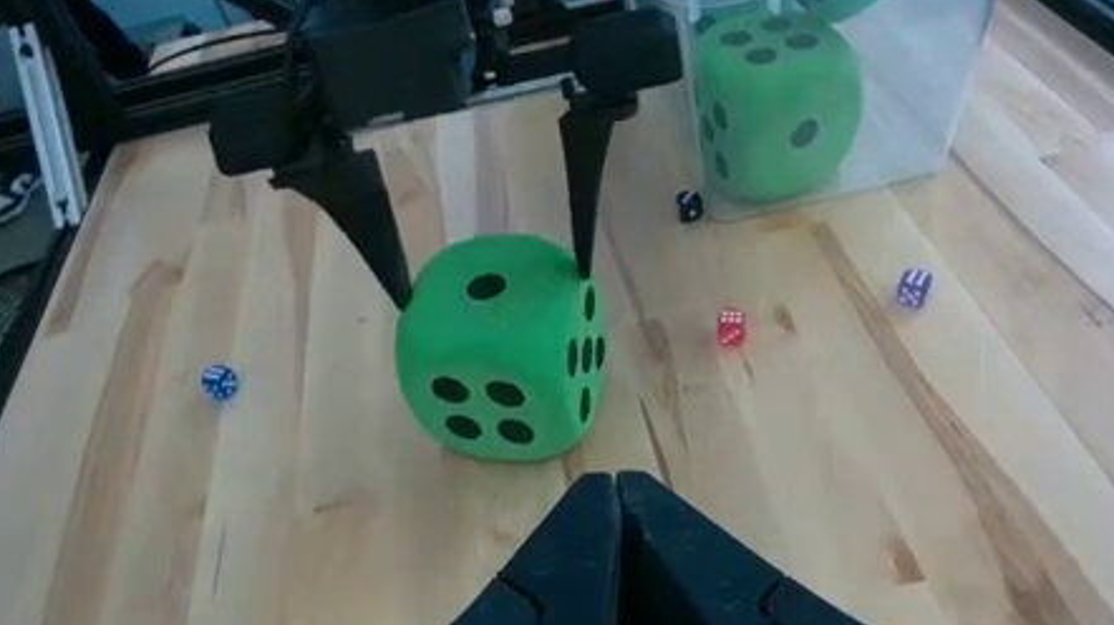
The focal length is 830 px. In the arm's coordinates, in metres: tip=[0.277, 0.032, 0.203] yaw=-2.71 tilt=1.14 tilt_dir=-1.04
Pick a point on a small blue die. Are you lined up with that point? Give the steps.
Small blue die: pixel (916, 283)
Going straight down, the gripper lands: below the picture
Offset right in the picture ≈ 0.131 m
Offset up in the picture ≈ 0.255 m
Picture right, in the arm's axes = (cos(yaw), sin(yaw)) = (cos(-2.71), sin(-2.71)) = (-0.908, -0.418)
Picture up, in the arm's axes = (-sin(yaw), cos(yaw)) = (0.418, -0.908)
Move = offset right × picture right + offset up × picture up = 0.131 × (-0.908, -0.418) + 0.255 × (0.418, -0.908) = (-0.012, -0.286) m
Target = tip + move = (0.277, 0.032) + (-0.012, -0.286) = (0.265, -0.254) m
Distance to move = √((-0.012)² + (-0.286)²) = 0.286 m
Lined up (within 0.02 m)? 0.286 ≥ 0.02, so no
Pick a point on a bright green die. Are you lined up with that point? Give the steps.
Bright green die: pixel (500, 323)
Going straight down, the gripper lands: below the picture
Offset right in the picture ≈ -0.061 m
Offset up in the picture ≈ 0.190 m
Picture right, in the arm's axes = (cos(yaw), sin(yaw)) = (cos(-2.71), sin(-2.71)) = (-0.908, -0.418)
Picture up, in the arm's axes = (-sin(yaw), cos(yaw)) = (0.418, -0.908)
Move = offset right × picture right + offset up × picture up = -0.061 × (-0.908, -0.418) + 0.190 × (0.418, -0.908) = (0.135, -0.147) m
Target = tip + move = (0.277, 0.032) + (0.135, -0.147) = (0.412, -0.115) m
Distance to move = √(0.135² + (-0.147)²) = 0.200 m
Lined up (within 0.02 m)? 0.200 ≥ 0.02, so no
